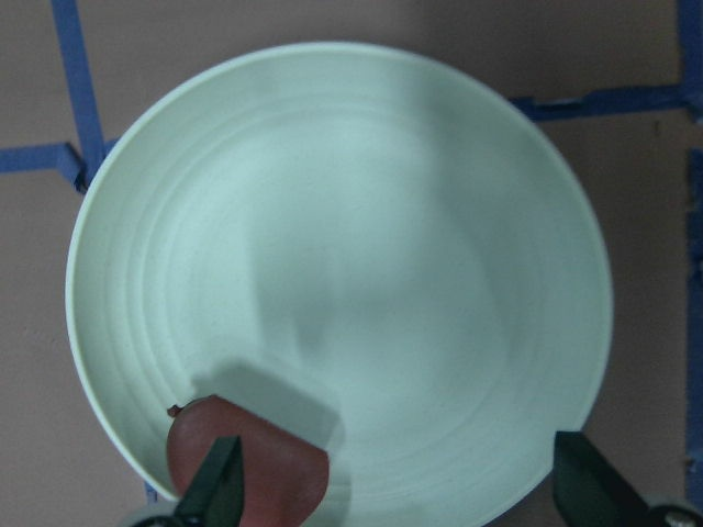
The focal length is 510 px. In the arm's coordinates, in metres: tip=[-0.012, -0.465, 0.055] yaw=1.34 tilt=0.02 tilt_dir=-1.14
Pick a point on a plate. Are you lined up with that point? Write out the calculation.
Plate: at (333, 240)
Going straight down, the gripper lands at: (386, 387)
Gap right in the image ≈ -0.020 m
Gap up in the image ≈ 0.062 m
Image right, in the arm's axes = (cos(yaw), sin(yaw)) = (cos(1.34), sin(1.34)) = (0.229, 0.973)
Image up, in the arm's axes = (-sin(yaw), cos(yaw)) = (-0.973, 0.229)
Move = gap right * image right + gap up * image up = -0.020 * (0.229, 0.973) + 0.062 * (-0.973, 0.229) = (-0.065, -0.005) m
Goal = tip + move = (-0.012, -0.465) + (-0.065, -0.005) = (-0.077, -0.470) m
Distance to move = sqrt((-0.065)^2 + (-0.005)^2) = 0.065 m
Lined up (within 0.02 m)? 0.065 >= 0.02, so no
